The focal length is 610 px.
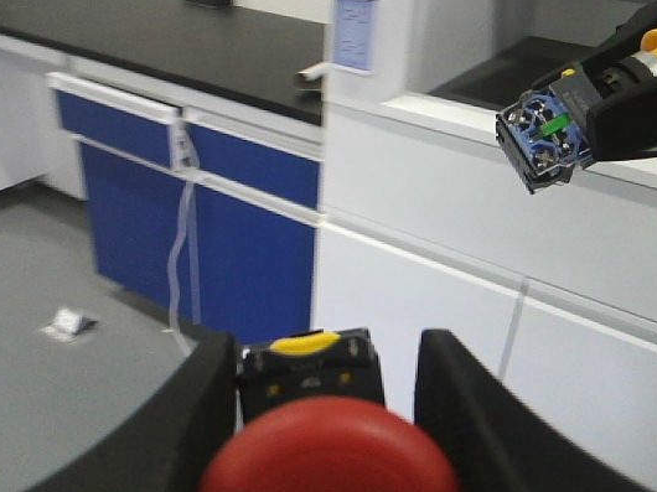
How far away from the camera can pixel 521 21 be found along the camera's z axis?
1317 millimetres

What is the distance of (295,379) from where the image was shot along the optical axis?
0.404ft

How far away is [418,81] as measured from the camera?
3.057 ft

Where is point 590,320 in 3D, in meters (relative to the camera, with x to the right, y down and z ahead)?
(0.380, 0.108, 0.902)

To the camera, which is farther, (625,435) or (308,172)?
(308,172)

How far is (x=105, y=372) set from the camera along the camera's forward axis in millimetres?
1601

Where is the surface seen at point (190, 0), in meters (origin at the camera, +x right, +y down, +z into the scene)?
(-0.434, -0.771, 1.904)

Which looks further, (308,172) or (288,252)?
(288,252)

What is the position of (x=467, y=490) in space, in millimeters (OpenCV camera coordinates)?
(20, 36, 93)

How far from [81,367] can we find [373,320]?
0.886 meters

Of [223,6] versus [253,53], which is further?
[223,6]

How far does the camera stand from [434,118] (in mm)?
867

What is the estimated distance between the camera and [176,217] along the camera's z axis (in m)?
1.488

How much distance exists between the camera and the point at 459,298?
1.004 meters

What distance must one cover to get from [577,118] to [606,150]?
0.057ft

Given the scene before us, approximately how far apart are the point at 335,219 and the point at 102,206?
83.9 centimetres

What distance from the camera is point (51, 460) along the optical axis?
1.379 m

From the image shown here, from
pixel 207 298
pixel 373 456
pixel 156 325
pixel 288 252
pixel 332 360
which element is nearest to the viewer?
pixel 373 456

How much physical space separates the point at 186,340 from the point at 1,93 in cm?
112.3

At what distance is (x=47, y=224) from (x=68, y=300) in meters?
0.466

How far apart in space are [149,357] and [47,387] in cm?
24.8

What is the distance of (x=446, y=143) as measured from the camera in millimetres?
883

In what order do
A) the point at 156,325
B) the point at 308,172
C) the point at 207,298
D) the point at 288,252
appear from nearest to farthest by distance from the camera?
the point at 308,172
the point at 288,252
the point at 207,298
the point at 156,325
